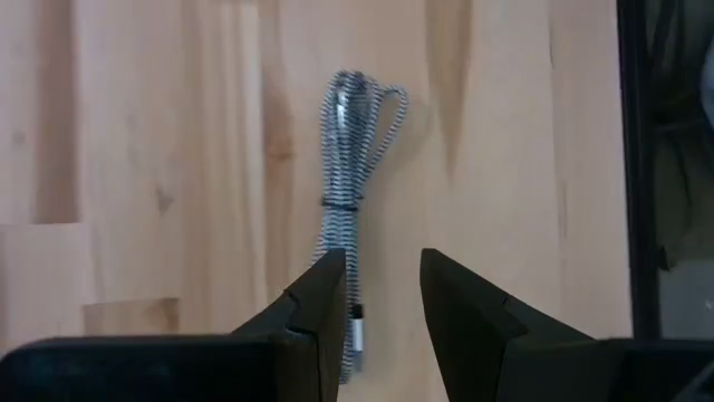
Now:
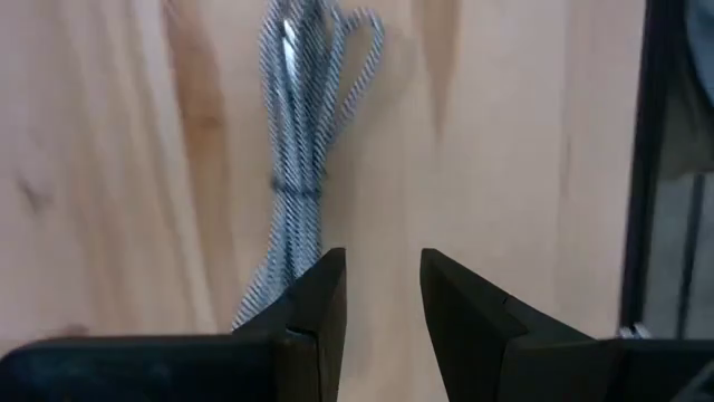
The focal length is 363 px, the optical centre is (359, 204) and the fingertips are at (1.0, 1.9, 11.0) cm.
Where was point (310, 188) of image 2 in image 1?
[351, 206]
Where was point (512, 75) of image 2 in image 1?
[511, 131]
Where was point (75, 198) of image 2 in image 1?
[187, 202]
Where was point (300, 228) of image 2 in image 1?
[340, 234]
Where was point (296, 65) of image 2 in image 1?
[345, 120]
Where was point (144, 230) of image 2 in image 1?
[228, 231]
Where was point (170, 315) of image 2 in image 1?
[236, 299]
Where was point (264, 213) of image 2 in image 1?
[314, 226]
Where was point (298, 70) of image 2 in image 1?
[346, 124]
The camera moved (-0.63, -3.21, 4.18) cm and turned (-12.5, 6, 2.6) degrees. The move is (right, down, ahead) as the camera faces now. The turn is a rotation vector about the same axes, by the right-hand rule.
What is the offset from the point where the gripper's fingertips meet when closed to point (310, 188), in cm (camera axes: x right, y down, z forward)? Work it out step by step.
Match in image 1: (351, 206)
Lens distortion: small
With the camera's turn undone = (351, 206) rotated by (12.5, -6, -2.6) degrees = (310, 127)
Disparity in y = 127 - 188 = -61 px
Pixels from centre = 127 - 204 = -77 px
Depth = (focal length * move down - pixels from centre * move ahead) / disparity = (363 * (-3.21) - (-77) * 4.18) / (-61) = (-1165.23 - (-321.86)) / (-61) = -843.37 / (-61) = 13.8 cm
Right of the camera = (x - centre x) * depth / focal length = (310 - 359) * 13.8 / 363 = -1.9 cm
Down from the camera = (y - centre y) * depth / focal length = (188 - 204) * 13.8 / 363 = -0.6 cm
From the fingertips = (right, down, depth) - fingertips = (-1.9, -0.6, 13.8) - (1.0, 1.9, 11.0) = (-2.9, -2.5, 2.8) cm
Would closing now pinch that exact spot? no
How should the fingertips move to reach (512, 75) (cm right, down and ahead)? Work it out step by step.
Match in image 1: (511, 131)
Lens distortion: small
With the camera's turn undone = (511, 131) rotated by (12.5, -6, -2.6) degrees = (472, 42)
Disparity in x = 472 - 512 = -40 px
Pixels from centre = 472 - 359 = 113 px
Depth = (focal length * move right - pixels from centre * move ahead) / disparity = (363 * (-0.63) - 113 * 4.18) / (-40) = (-228.69 - 472.34) / (-40) = -701.03 / (-40) = 17.5 cm
Right of the camera = (x - centre x) * depth / focal length = (512 - 359) * 17.5 / 363 = 7.4 cm
Down from the camera = (y - centre y) * depth / focal length = (75 - 204) * 17.5 / 363 = -6.2 cm
From the fingertips = (right, down, depth) - fingertips = (7.4, -6.2, 17.5) - (1.0, 1.9, 11.0) = (6.4, -8.1, 6.5) cm
Would closing now pinch that exact spot? no
